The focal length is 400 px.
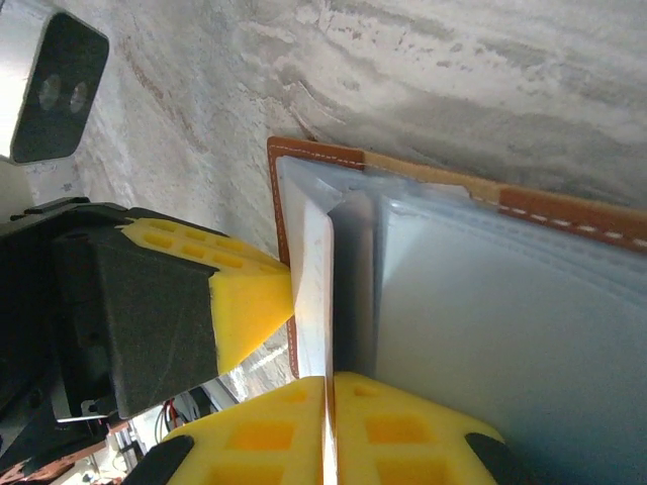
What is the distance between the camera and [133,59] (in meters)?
0.236

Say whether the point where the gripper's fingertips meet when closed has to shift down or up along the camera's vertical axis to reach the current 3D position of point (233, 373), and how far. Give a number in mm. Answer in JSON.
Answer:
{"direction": "down", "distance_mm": 49}

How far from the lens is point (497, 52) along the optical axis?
7.5cm

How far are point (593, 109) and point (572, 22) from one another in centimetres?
1.5

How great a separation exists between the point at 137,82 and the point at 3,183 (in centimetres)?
13.0

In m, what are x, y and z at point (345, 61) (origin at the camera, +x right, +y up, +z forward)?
(0.006, 0.049, 0.106)

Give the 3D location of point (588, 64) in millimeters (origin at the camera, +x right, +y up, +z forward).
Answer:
(44, 30, 65)

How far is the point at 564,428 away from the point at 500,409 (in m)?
0.011

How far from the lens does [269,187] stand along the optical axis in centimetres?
15.5

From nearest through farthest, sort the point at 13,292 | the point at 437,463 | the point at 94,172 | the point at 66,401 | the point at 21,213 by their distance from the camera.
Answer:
the point at 437,463 < the point at 13,292 < the point at 66,401 < the point at 21,213 < the point at 94,172

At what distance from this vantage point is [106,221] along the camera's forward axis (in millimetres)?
136

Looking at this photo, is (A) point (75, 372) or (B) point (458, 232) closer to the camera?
(B) point (458, 232)

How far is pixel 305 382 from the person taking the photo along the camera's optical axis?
85mm

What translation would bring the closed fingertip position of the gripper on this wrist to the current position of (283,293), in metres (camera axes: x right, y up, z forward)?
(-0.016, 0.017, 0.048)

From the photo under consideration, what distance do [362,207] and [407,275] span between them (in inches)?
0.73

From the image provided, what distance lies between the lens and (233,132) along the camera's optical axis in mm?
166

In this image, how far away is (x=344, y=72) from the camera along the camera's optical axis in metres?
0.108

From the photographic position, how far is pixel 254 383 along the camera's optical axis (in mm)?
230

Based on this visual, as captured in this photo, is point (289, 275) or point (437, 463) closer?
point (437, 463)

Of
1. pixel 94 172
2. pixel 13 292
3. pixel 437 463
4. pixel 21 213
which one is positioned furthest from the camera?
pixel 94 172

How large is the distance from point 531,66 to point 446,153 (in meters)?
0.024

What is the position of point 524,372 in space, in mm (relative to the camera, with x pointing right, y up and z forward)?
(35, -23, 70)

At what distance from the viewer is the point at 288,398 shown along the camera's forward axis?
0.078m

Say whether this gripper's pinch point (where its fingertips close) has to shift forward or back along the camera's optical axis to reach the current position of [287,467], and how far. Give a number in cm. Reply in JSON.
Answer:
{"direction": "back", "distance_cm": 3.7}

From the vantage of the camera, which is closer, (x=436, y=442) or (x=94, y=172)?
(x=436, y=442)

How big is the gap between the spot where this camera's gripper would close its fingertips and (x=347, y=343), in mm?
16
